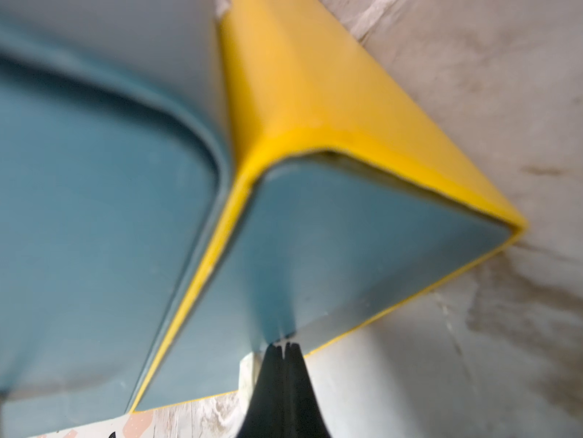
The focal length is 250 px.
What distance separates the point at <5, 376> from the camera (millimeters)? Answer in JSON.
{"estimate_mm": 59}
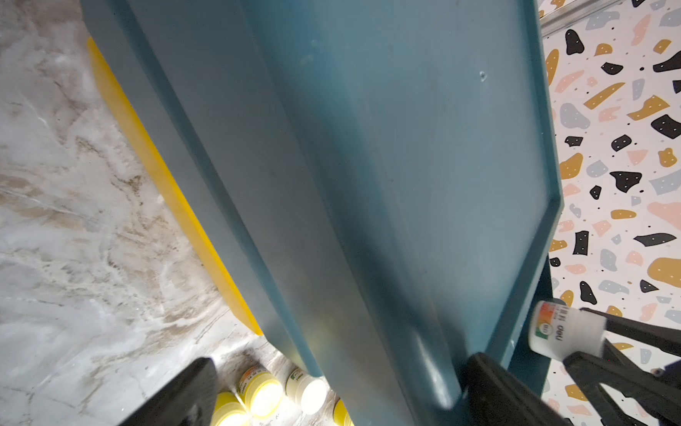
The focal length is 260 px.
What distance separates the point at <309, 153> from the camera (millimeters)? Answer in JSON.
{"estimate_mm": 58}
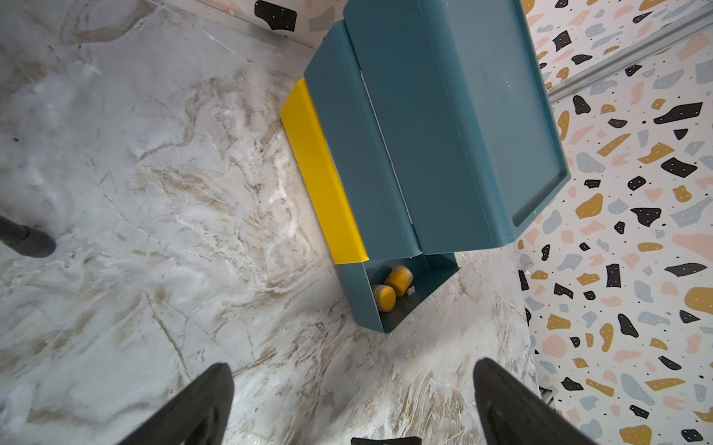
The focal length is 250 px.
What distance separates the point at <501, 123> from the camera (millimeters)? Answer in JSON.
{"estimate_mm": 189}
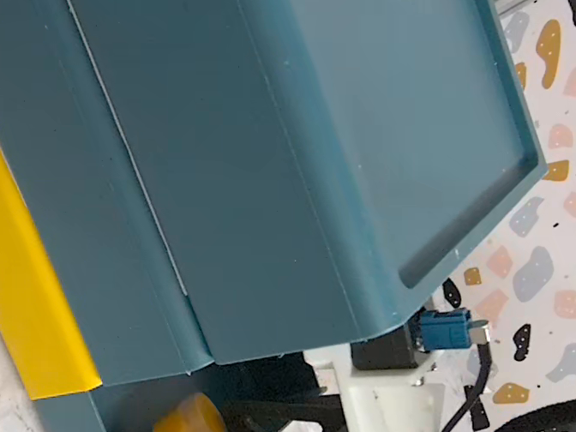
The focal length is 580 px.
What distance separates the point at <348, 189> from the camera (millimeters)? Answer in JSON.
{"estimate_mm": 181}
